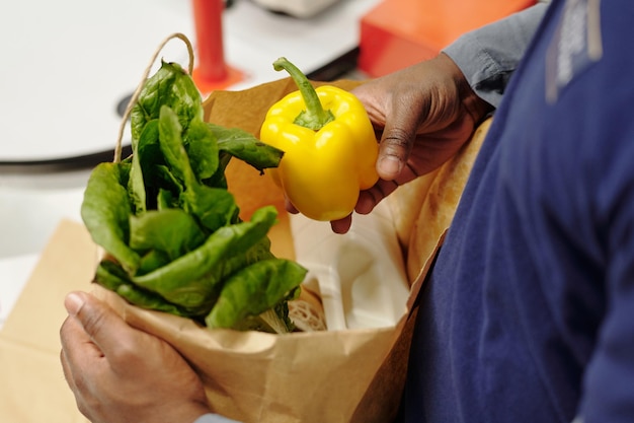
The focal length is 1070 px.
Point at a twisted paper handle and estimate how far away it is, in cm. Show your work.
Pixel: (142, 84)
Opposite edges: (112, 160), (182, 33)
Span in pixels = √((182 - 112)² + (160 - 33)²) = 145 px
Actual span ≈ 11.0 cm
Distance from the camera = focal length × actual span / span in pixels = 1070 × 11.0 / 145 = 81.2 cm
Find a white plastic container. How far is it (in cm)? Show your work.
Pixel: (354, 269)
Opposite edges: (302, 215), (395, 323)
Span in pixels = √((395 - 302)² + (323 - 215)²) = 143 px
Actual span ≈ 13.1 cm
Distance from the camera = focal length × actual span / span in pixels = 1070 × 13.1 / 143 = 98.0 cm
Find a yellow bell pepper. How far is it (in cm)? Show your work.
Pixel: (321, 147)
Opposite edges: (287, 60), (339, 218)
Span in pixels = √((339 - 287)² + (218 - 60)²) = 166 px
Actual span ≈ 13.7 cm
Distance from the camera = focal length × actual span / span in pixels = 1070 × 13.7 / 166 = 88.3 cm
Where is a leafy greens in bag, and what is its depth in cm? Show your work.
Pixel: (186, 218)
Opposite edges: (138, 96), (235, 328)
Span in pixels = √((235 - 138)² + (328 - 96)²) = 251 px
Actual span ≈ 17.5 cm
Distance from the camera = focal length × actual span / span in pixels = 1070 × 17.5 / 251 = 74.6 cm
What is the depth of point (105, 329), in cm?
75.4
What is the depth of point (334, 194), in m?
0.89
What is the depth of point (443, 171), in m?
0.98
